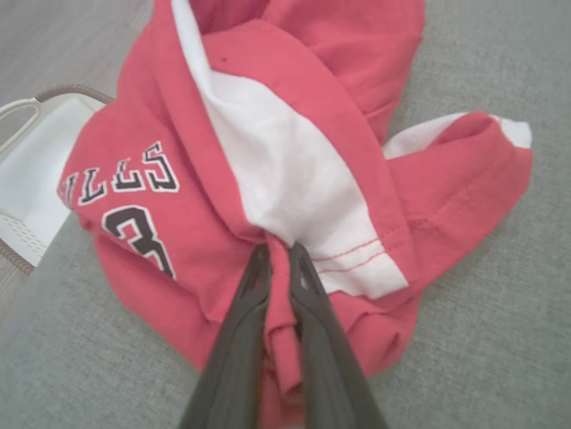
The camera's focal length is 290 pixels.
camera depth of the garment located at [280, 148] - 8.9 centimetres
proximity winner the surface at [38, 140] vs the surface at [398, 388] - The surface at [398, 388]
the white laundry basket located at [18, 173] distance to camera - 42.5 centimetres
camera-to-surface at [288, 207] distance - 8.9 centimetres
